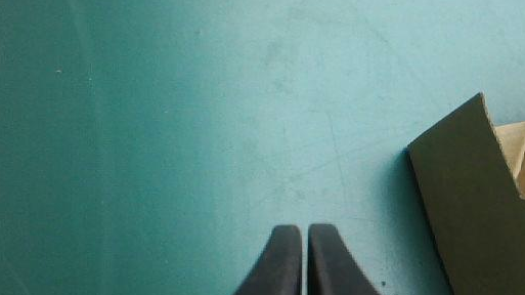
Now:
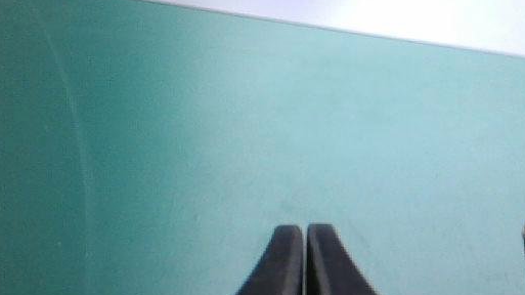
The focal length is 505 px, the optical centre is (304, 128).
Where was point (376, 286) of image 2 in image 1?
[396, 92]
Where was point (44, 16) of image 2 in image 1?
out of view
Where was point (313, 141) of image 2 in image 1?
out of view
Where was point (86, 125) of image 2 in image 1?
out of view
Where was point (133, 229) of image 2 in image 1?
[129, 61]
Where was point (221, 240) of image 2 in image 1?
[225, 62]
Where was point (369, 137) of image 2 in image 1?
out of view
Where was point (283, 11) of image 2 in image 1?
out of view
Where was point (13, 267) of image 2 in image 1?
[11, 110]
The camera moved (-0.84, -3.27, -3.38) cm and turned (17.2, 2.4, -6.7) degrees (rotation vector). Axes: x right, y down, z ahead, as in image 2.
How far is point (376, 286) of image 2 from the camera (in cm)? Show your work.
Same point in image 1: (396, 92)
Lens distortion: small
Without the rotation = (396, 92) rotated by (-17.2, -2.4, 6.7) degrees = (371, 255)
Shift in y = 255 - 286 = -31 px
Pixels from centre = 255 - 128 = 127 px
Depth = (focal length * move down - pixels from centre * move ahead) / shift = (505 * (-3.27) - 127 * (-3.38)) / (-31) = (-1651.35 - (-429.26)) / (-31) = -1222.09 / (-31) = 39.4 cm
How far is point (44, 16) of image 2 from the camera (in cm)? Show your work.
Same point in image 1: out of view, so can't triangulate
Depth by eye ≈ 49.0 cm
